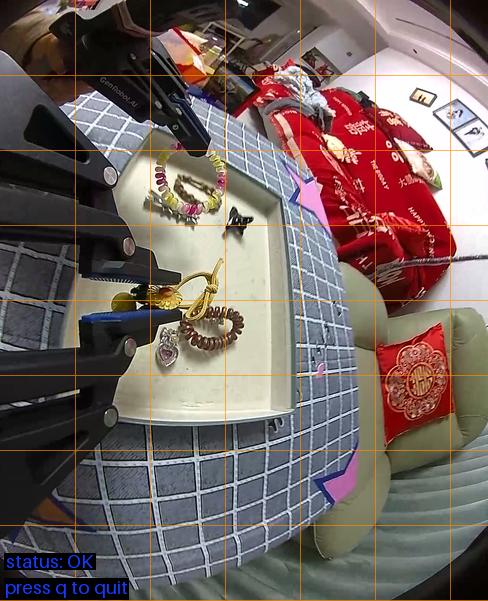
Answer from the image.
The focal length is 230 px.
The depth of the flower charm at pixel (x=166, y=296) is 0.12m.
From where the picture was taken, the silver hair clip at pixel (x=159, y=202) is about 0.22m away.
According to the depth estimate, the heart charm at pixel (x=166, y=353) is 0.18m from the camera.
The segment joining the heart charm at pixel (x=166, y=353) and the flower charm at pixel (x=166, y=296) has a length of 0.08m.
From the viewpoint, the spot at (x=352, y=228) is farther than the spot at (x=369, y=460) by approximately 0.30m.
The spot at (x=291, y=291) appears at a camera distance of 0.26m.
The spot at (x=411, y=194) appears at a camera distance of 1.09m.
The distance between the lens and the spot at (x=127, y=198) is 0.20m.
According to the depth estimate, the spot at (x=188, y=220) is 0.24m from the camera.
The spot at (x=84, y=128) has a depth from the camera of 0.19m.
